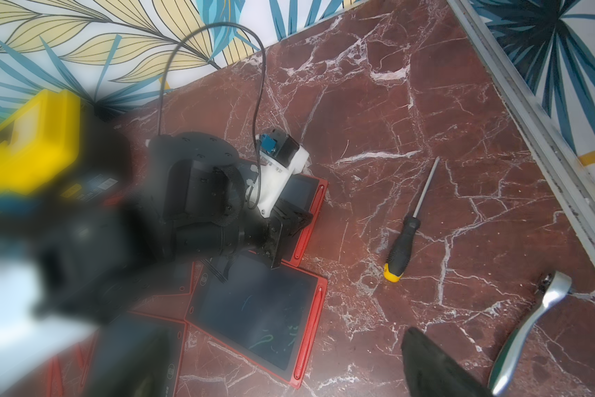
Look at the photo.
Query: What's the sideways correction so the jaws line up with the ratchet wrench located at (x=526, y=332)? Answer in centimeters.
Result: Right by 26.2 centimetres
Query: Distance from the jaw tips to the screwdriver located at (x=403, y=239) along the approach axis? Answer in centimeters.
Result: 20.5 centimetres
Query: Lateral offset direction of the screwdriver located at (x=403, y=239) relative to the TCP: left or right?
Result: Right
